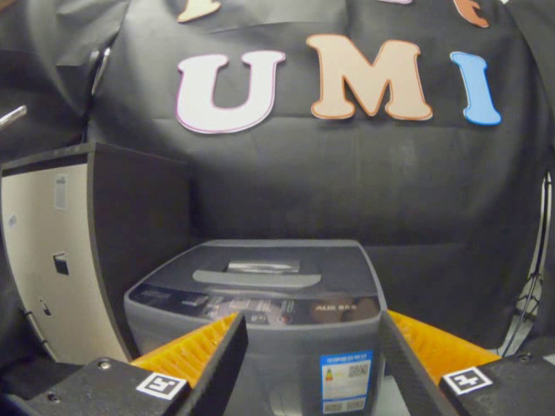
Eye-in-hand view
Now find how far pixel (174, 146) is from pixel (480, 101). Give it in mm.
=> 884 mm.
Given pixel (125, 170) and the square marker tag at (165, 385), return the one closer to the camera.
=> The square marker tag at (165, 385).
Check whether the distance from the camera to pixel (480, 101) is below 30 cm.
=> Nope.
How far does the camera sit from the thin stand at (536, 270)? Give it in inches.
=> 28.1 in.
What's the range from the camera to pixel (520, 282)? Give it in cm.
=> 66.9 cm.
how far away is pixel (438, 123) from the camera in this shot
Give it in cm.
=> 61.9 cm.
